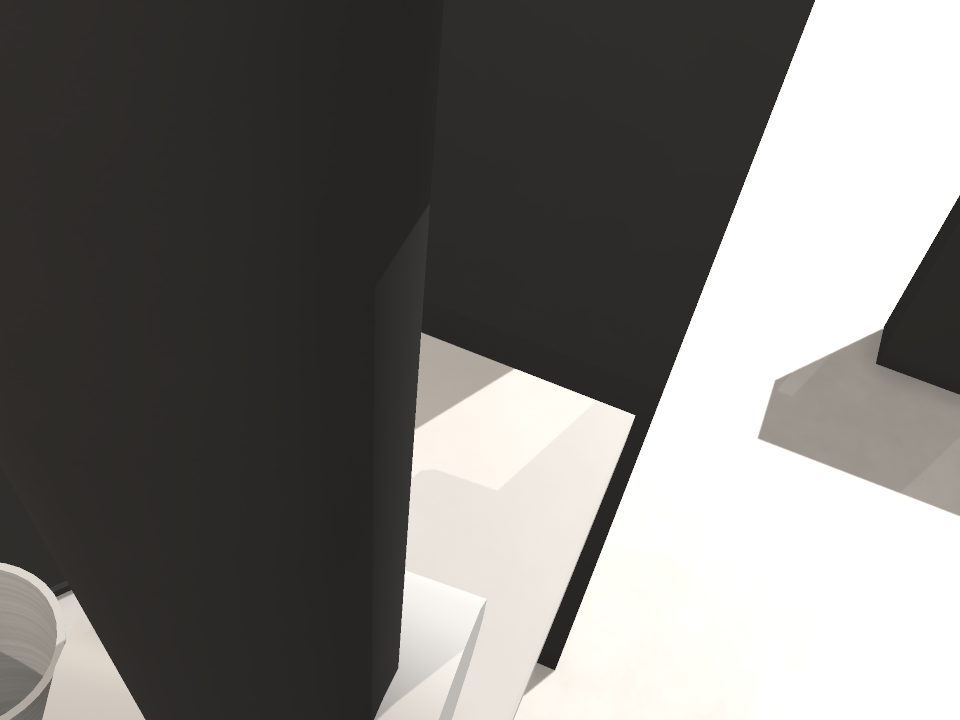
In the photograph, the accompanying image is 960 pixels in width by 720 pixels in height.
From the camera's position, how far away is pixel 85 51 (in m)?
0.104

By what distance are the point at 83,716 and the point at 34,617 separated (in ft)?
0.384

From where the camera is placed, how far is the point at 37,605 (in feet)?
1.447

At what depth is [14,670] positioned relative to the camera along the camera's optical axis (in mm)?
483

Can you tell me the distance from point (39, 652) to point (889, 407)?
1.351 meters

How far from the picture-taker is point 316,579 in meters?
0.223

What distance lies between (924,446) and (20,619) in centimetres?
134.8

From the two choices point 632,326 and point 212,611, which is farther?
point 632,326

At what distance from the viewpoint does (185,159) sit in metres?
0.118

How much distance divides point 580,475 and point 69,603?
10.76 inches

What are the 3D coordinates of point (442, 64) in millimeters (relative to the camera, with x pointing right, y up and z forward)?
(-25, 198, 772)

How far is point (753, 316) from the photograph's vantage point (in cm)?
167.7

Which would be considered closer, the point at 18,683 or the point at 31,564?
the point at 18,683

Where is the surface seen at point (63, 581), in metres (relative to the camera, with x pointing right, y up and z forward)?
(-0.199, -0.106, 0.550)

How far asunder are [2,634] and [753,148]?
20.13 inches

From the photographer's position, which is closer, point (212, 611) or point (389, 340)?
point (389, 340)

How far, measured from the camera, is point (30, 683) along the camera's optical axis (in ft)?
1.604

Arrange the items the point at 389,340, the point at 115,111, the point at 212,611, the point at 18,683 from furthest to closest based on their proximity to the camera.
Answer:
1. the point at 18,683
2. the point at 212,611
3. the point at 389,340
4. the point at 115,111

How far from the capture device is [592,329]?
0.888 meters

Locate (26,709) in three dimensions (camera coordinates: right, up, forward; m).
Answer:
(-0.159, -0.122, 0.402)

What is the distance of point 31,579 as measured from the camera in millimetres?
433

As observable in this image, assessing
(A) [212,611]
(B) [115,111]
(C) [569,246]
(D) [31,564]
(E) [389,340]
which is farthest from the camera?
(C) [569,246]

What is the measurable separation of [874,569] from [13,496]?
3.663 ft
